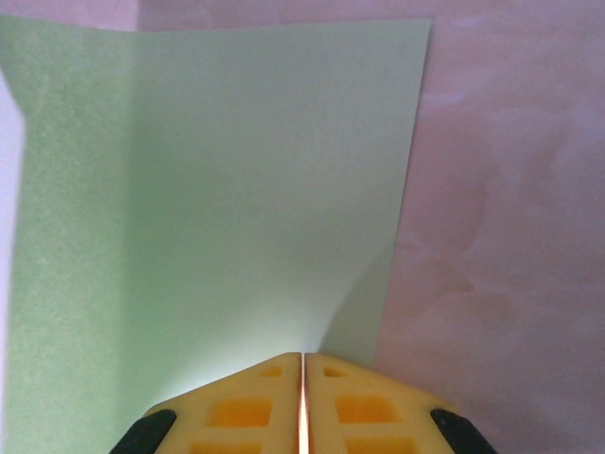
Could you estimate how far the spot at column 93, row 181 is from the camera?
124 millimeters
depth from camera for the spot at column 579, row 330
63 millimeters
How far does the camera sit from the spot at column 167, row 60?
100 millimeters
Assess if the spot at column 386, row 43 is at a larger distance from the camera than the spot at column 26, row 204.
No
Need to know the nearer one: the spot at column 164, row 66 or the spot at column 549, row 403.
The spot at column 549, row 403
